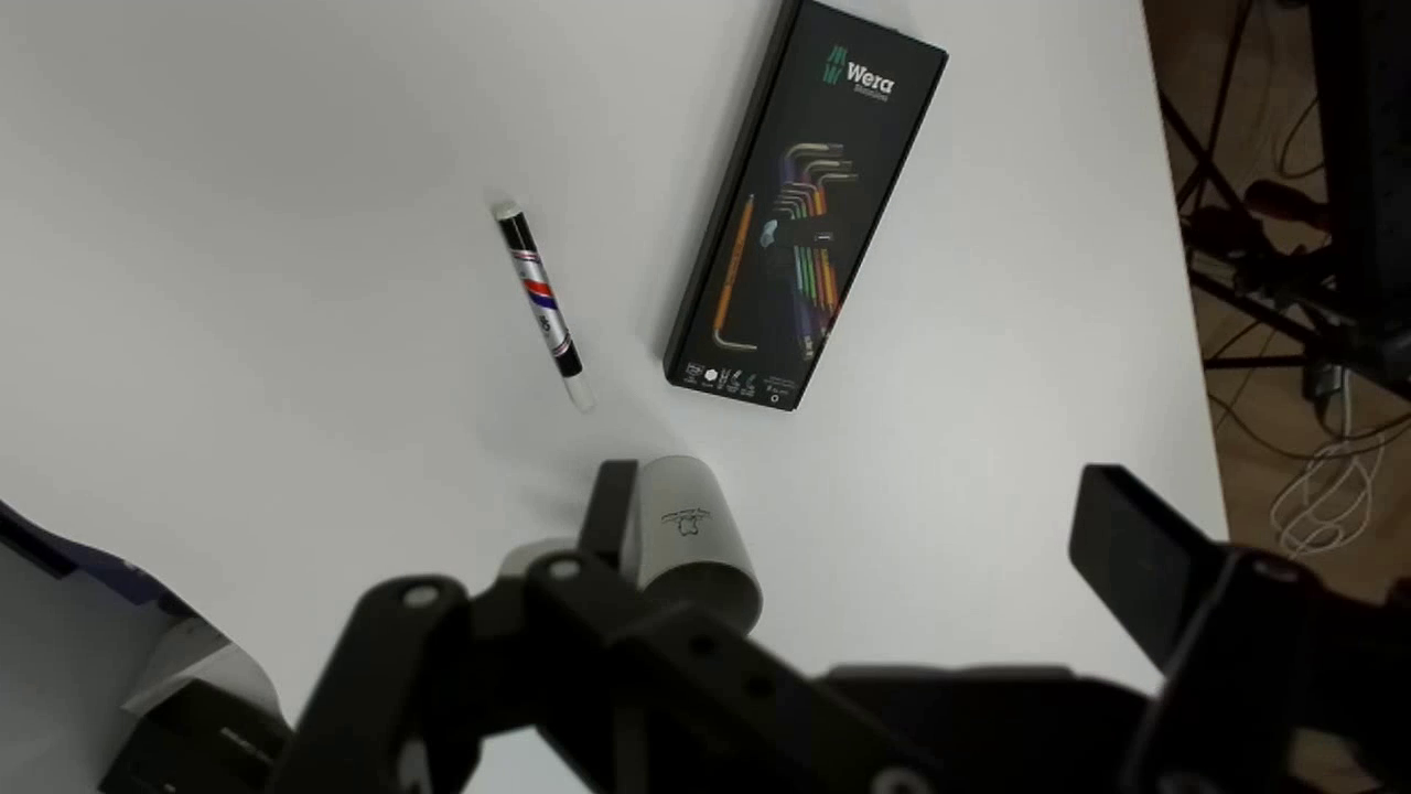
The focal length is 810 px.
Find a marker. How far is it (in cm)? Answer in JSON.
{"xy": [526, 260], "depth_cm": 49.8}
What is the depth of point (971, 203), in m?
0.539
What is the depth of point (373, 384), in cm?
53.7
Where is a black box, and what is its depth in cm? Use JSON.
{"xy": [850, 75], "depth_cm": 45.6}
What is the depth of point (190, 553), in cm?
58.1
